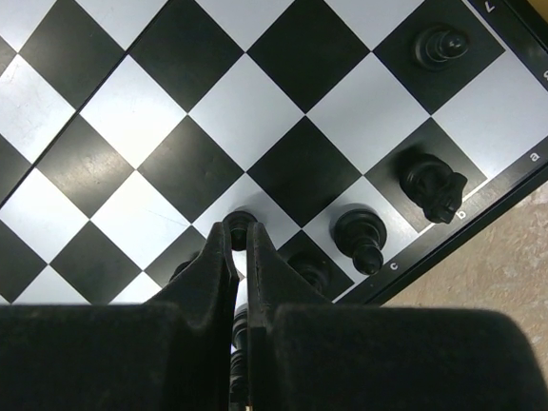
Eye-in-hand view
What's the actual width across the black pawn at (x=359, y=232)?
2.2 cm
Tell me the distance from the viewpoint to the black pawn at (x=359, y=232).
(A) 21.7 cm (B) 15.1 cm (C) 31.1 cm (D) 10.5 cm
B
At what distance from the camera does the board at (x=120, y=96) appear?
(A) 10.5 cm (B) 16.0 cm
B
